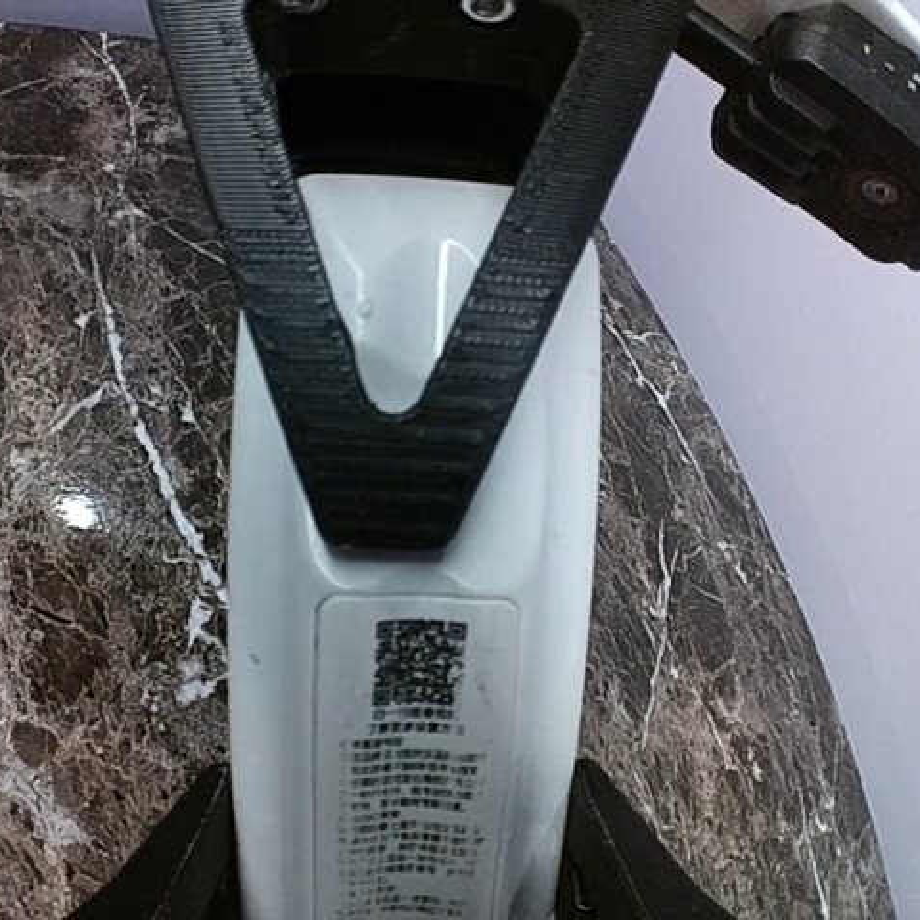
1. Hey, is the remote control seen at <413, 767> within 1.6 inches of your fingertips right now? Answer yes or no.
yes
